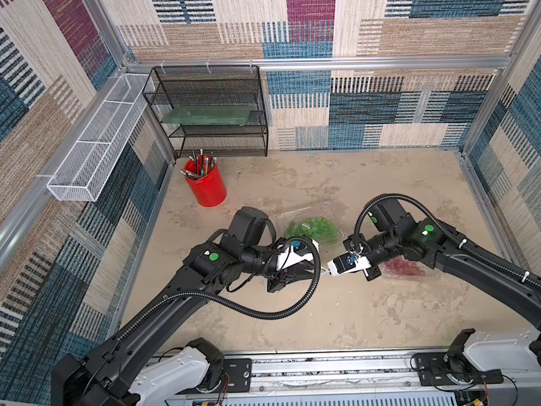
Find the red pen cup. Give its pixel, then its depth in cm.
(203, 176), 97.2 cm
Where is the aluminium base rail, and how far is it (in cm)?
(382, 382), 74.1 cm
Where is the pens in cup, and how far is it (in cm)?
(200, 166), 101.1 cm
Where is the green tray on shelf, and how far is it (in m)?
(185, 115), 1.000 m
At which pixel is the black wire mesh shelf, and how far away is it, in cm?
(199, 108), 109.2 cm
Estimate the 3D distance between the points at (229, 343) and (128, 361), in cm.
43.2
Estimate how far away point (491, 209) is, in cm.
110.8
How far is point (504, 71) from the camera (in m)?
0.98
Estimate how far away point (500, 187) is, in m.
1.06
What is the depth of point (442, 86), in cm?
106.1
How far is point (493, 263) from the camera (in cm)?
48.5
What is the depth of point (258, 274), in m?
0.62
